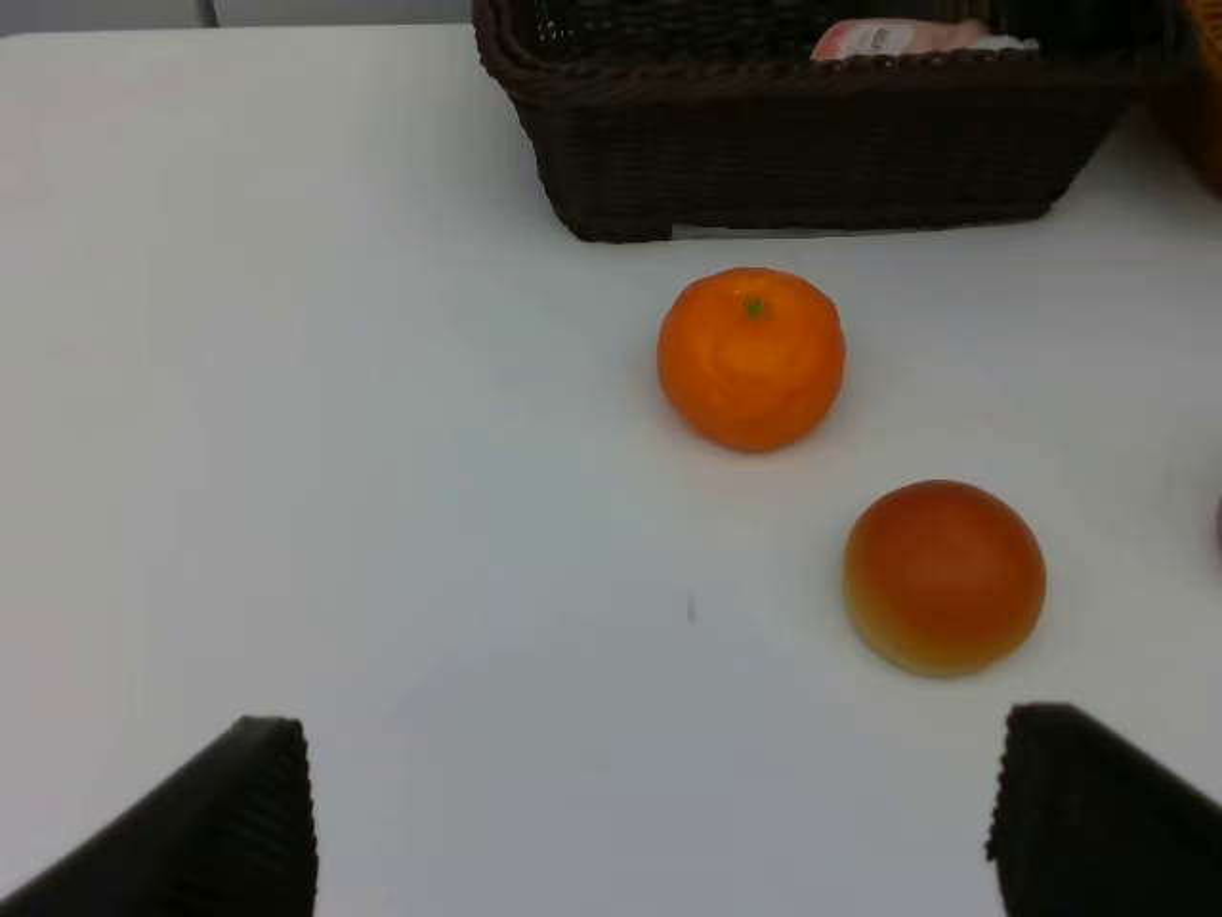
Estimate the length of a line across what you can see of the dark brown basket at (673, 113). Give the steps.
Actual size ≈ 23.2 cm
Opposite edges: (520, 120), (1116, 120)
Size in pixels = 1116 - 520 = 596 px
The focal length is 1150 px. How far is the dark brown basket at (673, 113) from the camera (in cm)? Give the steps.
Distance = focal length · actual size / size in pixels = 1150 · 23.2 / 596 = 44.8 cm
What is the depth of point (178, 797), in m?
0.099
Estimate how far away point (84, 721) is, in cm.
36.5
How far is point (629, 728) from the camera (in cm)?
36.8
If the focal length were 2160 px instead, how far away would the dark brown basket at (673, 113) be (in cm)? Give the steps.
Distance = focal length · actual size / size in pixels = 2160 · 23.2 / 596 = 84.1 cm
